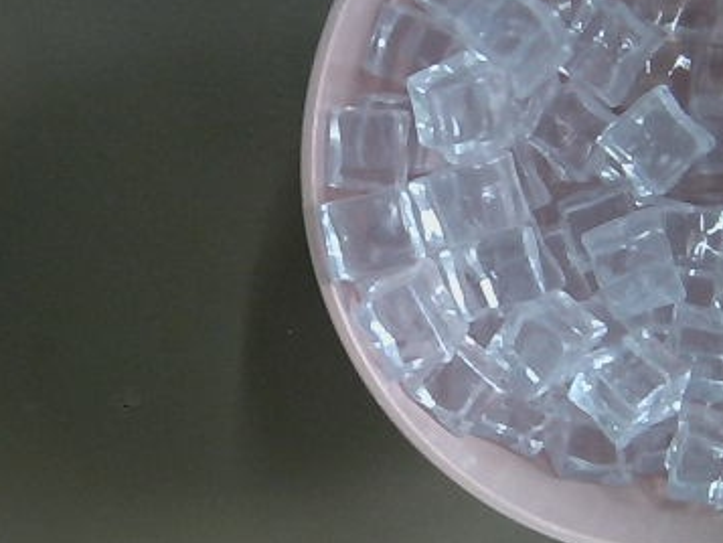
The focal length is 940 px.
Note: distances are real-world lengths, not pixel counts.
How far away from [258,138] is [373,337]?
4.42 inches

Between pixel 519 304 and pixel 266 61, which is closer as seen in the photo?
pixel 519 304

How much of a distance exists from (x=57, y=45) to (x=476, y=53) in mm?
152

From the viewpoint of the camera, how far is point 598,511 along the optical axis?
260mm

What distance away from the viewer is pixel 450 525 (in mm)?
337

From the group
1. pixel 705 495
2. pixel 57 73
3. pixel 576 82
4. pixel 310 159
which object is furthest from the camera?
pixel 57 73

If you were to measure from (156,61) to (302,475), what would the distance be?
154 millimetres

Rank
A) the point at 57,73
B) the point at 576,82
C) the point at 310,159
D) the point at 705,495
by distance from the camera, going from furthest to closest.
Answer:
the point at 57,73 > the point at 576,82 > the point at 705,495 > the point at 310,159

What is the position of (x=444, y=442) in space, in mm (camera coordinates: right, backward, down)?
(22, -247, 45)

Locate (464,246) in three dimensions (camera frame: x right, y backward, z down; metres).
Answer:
(0.028, -0.257, -0.007)

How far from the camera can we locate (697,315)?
280mm

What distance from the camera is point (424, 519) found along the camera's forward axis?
336 mm

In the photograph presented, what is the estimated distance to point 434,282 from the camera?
0.26 m

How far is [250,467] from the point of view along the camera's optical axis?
33.2cm

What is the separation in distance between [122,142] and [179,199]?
0.03 metres

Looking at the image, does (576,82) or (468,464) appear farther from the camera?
(576,82)

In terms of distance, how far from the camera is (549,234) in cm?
28.1

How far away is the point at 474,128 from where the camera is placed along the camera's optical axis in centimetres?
26.1

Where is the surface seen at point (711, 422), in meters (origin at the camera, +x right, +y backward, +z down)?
(0.100, -0.269, 0.043)

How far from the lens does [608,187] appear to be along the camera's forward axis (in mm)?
287

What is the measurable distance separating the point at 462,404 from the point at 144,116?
0.505ft

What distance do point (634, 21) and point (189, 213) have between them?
0.16m

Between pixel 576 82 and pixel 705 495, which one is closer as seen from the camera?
pixel 705 495
